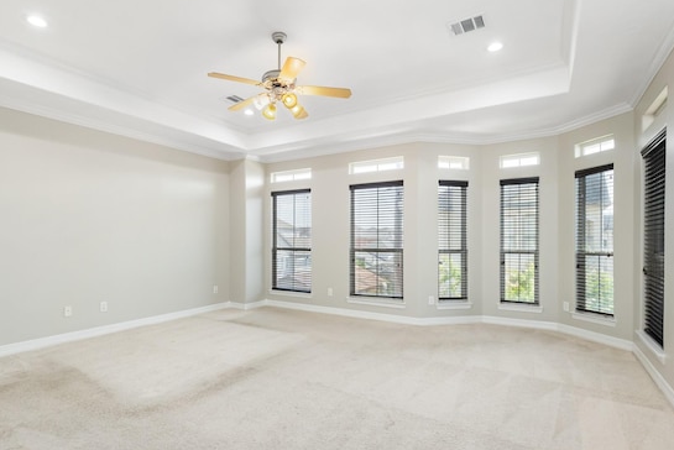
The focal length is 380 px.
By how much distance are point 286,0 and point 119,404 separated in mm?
3320

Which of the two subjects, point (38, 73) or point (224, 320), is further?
point (224, 320)

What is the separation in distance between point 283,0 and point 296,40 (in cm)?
56

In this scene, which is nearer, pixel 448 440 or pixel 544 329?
pixel 448 440

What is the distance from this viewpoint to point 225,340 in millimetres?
4613

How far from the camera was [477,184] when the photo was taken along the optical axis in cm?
579

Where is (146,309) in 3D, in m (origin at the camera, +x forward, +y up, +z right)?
(5.37, -1.24, -2.78)

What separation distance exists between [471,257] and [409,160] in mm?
1705

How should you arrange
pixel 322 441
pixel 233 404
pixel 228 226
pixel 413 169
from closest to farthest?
1. pixel 322 441
2. pixel 233 404
3. pixel 413 169
4. pixel 228 226

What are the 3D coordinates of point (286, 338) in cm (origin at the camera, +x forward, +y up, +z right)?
(476, -144, -65)

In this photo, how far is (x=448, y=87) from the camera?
4.61m

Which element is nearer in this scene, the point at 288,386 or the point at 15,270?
the point at 288,386

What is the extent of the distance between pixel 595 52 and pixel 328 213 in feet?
13.2

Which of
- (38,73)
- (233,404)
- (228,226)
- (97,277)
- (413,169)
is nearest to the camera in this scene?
(233,404)

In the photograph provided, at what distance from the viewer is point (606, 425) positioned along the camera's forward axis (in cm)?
263

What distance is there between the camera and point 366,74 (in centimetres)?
426

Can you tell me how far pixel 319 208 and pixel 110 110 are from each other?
333 cm

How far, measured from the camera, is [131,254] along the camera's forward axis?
17.1 feet

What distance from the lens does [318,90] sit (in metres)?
3.44

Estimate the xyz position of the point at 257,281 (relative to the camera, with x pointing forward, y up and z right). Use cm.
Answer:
(689, -104, -146)

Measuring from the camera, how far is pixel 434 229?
18.6ft

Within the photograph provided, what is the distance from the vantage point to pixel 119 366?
3.61 m

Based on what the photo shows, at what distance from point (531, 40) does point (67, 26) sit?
13.2 feet
